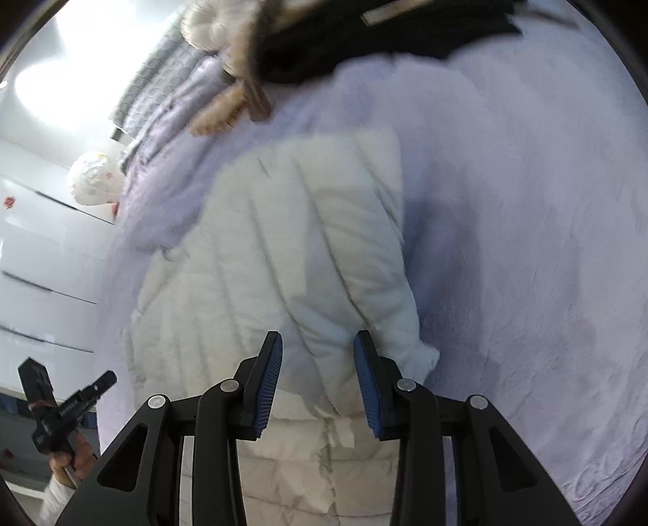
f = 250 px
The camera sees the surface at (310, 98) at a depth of 23.9 cm.
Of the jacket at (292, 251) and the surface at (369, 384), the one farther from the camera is the jacket at (292, 251).
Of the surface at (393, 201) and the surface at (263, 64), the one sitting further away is the surface at (263, 64).
